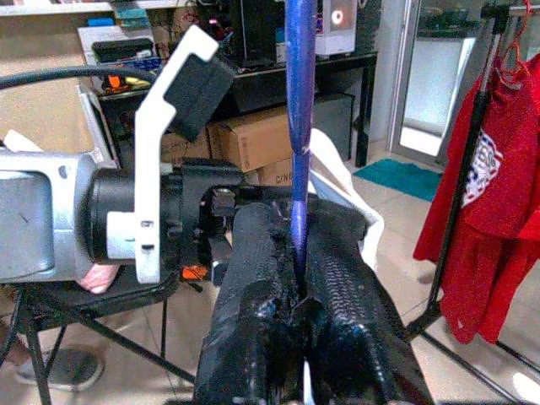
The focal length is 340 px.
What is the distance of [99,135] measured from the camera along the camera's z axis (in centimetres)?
137.6

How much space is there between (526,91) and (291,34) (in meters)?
0.816

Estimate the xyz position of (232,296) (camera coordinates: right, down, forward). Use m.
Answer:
(-0.007, 0.018, 0.063)

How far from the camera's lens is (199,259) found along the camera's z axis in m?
0.176

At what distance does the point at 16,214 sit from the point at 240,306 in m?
0.137

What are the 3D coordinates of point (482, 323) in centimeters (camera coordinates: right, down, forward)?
(52.4, 30.7, 84.0)

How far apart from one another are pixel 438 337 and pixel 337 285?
1111mm

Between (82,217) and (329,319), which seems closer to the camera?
(329,319)

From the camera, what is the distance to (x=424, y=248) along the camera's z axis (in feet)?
3.365

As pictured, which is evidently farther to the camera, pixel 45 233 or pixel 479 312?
pixel 479 312

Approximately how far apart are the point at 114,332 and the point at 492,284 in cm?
93.2

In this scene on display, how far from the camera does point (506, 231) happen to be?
68.3cm

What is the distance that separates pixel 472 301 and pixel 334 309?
93.9 centimetres

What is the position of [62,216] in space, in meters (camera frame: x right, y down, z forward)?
(-0.094, 0.007, 0.152)

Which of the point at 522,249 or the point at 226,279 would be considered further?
the point at 522,249

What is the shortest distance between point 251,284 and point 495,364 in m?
1.131

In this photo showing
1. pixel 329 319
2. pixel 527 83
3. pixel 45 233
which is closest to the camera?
pixel 329 319

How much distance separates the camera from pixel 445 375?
0.904 meters

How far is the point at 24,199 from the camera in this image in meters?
0.147

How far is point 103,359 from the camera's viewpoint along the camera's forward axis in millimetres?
1051

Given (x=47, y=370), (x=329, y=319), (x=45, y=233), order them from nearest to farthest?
1. (x=329, y=319)
2. (x=45, y=233)
3. (x=47, y=370)

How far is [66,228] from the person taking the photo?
153mm

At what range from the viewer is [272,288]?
6.2 cm
